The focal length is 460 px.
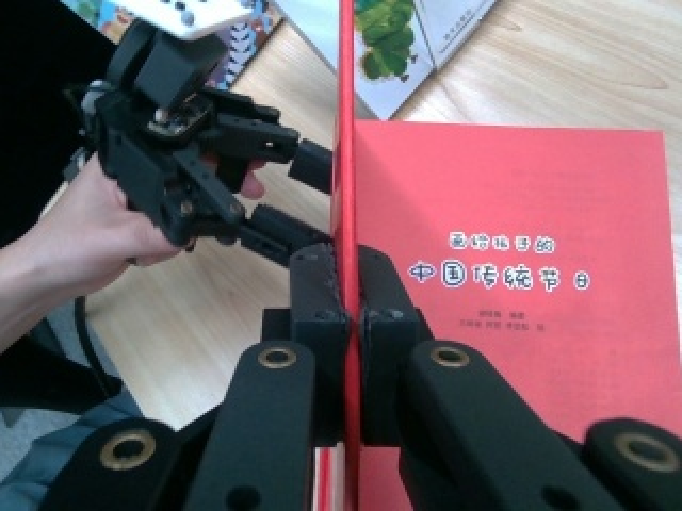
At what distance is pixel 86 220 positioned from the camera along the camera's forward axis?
25.9 centimetres

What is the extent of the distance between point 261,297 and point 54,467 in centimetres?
25.0

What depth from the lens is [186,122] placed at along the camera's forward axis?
23.3 centimetres

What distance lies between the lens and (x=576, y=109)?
31.0cm

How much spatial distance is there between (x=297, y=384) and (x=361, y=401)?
0.023 m

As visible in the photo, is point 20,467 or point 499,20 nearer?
point 499,20

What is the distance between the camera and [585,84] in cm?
31.3

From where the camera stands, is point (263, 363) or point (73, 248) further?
point (73, 248)

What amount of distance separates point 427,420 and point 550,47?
1.092ft

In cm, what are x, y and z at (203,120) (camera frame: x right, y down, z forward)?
(-7.5, -7.3, 24.4)

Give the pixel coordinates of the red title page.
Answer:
(531, 279)

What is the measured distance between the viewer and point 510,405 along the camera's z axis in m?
0.063

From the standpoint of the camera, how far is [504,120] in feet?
1.069

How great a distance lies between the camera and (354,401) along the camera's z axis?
0.083m

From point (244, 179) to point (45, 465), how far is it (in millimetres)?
331

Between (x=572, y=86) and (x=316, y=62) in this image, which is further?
(x=316, y=62)

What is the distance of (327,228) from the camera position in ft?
1.152

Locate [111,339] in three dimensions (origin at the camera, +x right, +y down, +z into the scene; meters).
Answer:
(-0.208, 0.076, 0.399)
